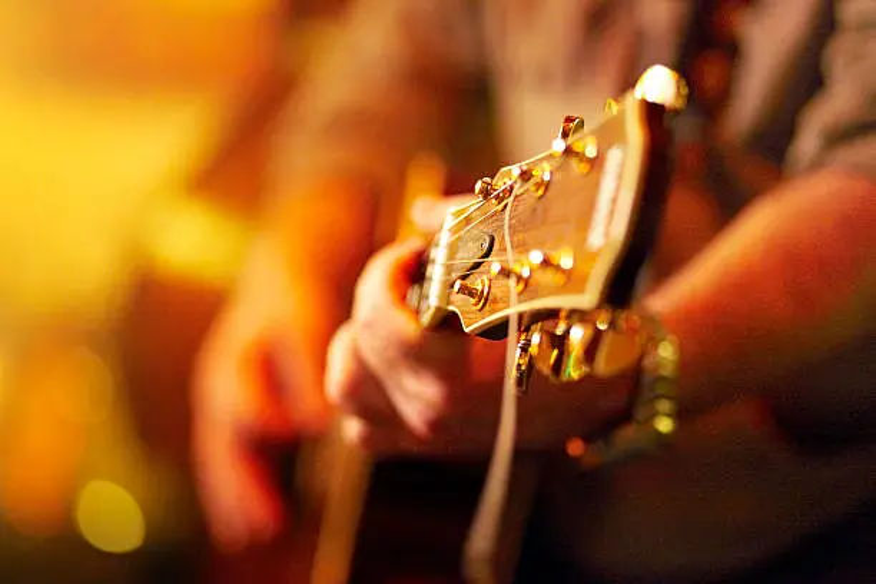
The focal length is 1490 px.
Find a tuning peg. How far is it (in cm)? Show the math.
Position in the image: (523, 361)
Endpoints: (520, 394), (528, 328)
Size in pixels = √((528 - 520)² + (394 - 328)²) = 66 px
Actual size ≈ 2.8 cm
Distance from the camera = focal length × actual size / size in pixels = 1490 × 2.8 / 66 = 63.2 cm
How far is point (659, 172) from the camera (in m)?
0.574
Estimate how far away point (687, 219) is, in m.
0.814
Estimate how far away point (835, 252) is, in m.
0.688
